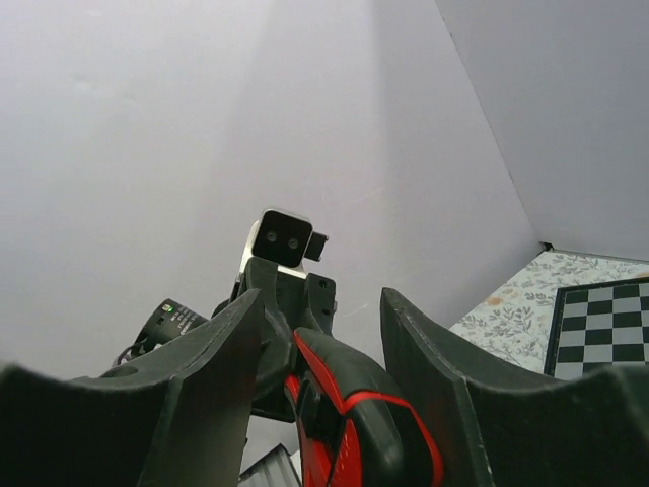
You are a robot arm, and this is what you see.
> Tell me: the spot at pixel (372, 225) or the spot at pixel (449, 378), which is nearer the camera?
the spot at pixel (449, 378)
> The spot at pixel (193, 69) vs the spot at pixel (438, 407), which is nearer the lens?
the spot at pixel (438, 407)
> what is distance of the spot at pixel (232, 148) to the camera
27 inches
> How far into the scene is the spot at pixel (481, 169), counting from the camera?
34 inches
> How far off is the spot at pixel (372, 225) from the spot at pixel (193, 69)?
17 inches
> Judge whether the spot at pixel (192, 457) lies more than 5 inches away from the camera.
no
